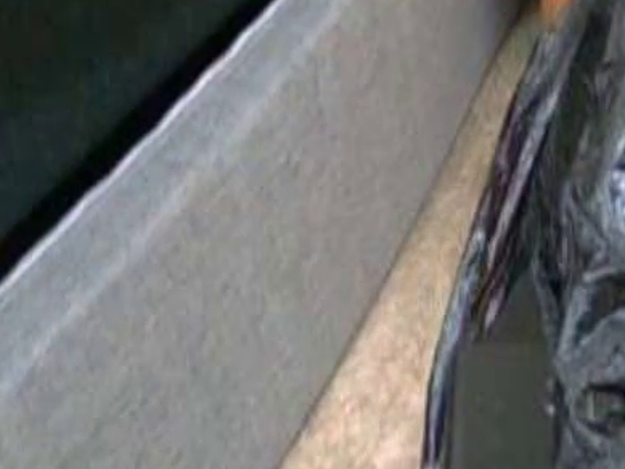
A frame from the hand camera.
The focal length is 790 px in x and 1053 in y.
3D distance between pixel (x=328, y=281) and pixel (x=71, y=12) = 21 cm
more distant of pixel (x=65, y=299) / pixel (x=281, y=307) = Pixel (x=281, y=307)
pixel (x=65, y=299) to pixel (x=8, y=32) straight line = 10 cm
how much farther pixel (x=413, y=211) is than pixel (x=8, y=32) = 24 cm
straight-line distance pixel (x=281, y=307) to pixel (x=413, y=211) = 17 cm
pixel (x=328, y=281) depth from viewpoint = 57 cm
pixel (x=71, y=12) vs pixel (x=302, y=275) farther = Pixel (x=302, y=275)
